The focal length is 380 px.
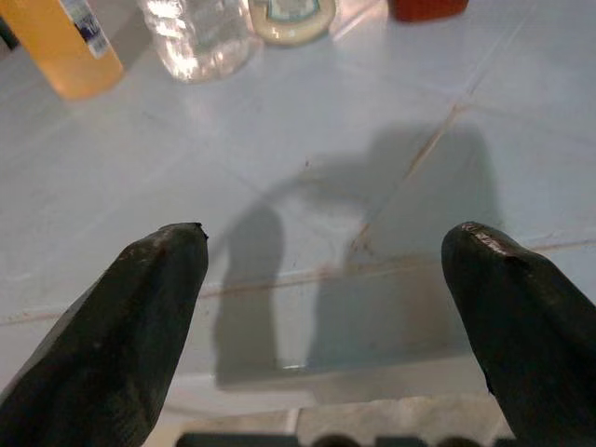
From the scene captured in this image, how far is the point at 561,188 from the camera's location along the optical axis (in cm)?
14.8

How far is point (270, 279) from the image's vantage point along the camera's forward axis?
0.462 feet

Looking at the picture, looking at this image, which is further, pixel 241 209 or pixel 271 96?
pixel 271 96

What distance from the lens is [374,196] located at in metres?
0.160

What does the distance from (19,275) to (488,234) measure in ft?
0.612

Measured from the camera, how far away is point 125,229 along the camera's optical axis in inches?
6.84

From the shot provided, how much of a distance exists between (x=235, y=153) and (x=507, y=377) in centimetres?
15.6

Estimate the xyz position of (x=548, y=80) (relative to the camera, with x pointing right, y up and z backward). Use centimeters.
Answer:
(12.5, 7.2, -19.2)

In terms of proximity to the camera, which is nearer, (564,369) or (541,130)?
(564,369)

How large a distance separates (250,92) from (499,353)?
20.2 centimetres

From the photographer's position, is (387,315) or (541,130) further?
(541,130)

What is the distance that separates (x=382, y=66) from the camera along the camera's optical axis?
229 mm

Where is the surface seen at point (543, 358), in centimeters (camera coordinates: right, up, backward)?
(4.1, -2.4, -6.5)

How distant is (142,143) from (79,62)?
0.326ft

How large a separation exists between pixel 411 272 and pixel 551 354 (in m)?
0.072

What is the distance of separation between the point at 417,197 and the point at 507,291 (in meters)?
0.086

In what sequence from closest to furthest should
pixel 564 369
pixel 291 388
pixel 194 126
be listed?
pixel 564 369, pixel 291 388, pixel 194 126

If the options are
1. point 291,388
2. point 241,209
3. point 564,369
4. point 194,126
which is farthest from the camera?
point 194,126

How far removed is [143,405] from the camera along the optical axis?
6.8 centimetres

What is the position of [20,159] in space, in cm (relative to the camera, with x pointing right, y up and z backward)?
(-17.1, 3.7, -22.7)

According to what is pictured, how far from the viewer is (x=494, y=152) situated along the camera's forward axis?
16.6 cm

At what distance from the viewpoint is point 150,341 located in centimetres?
6.9

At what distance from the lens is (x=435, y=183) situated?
16.0cm
